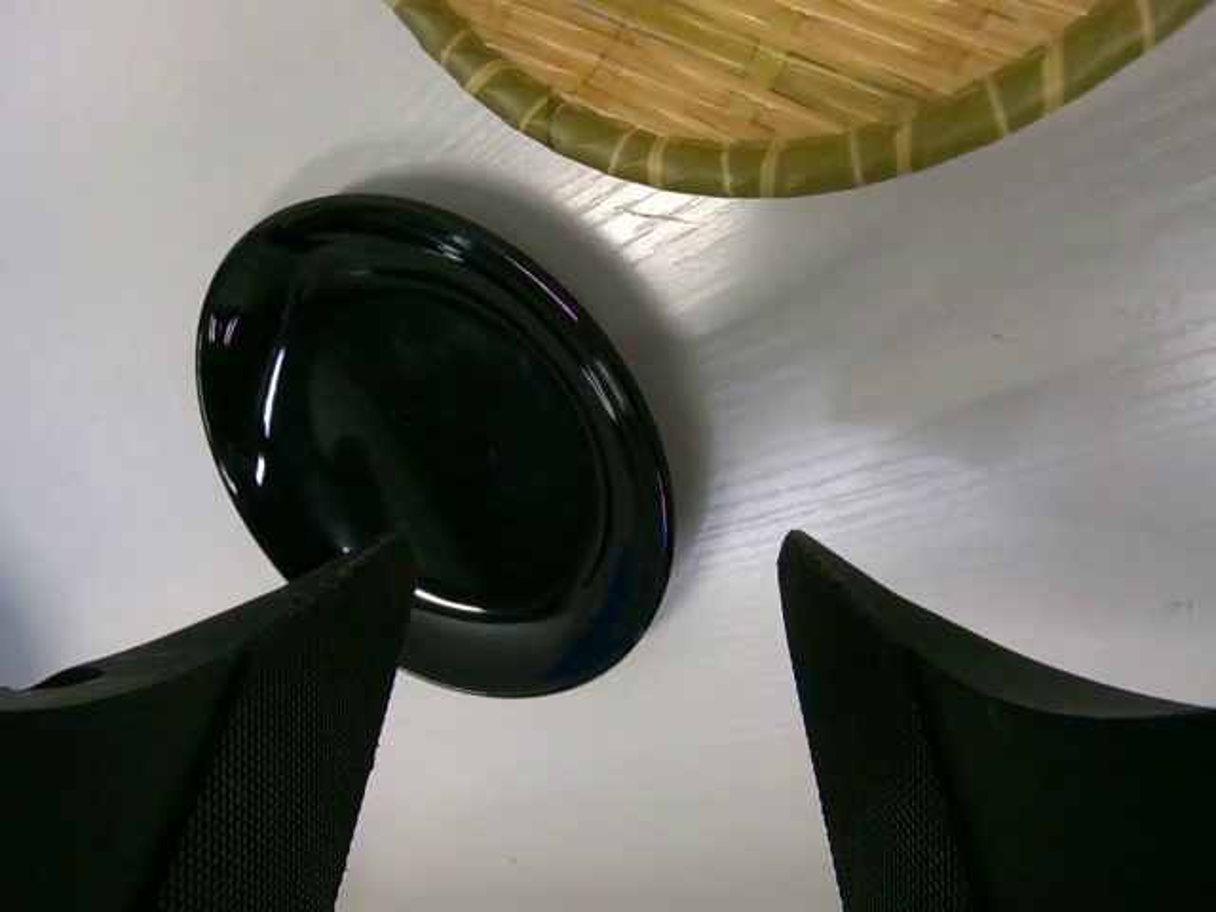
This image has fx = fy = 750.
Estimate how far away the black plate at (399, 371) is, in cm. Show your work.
Physical span: about 14.5 cm
Edge pixels: (219, 272), (655, 610)
Span in pixels = sqrt((655 - 219)^2 + (610 - 272)^2) = 552 px
Distance from the camera = focal length * physical span / span in pixels = 750 * 14.5 / 552 = 19.7 cm
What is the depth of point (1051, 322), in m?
0.141
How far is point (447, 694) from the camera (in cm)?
26.4
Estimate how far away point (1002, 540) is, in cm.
16.4
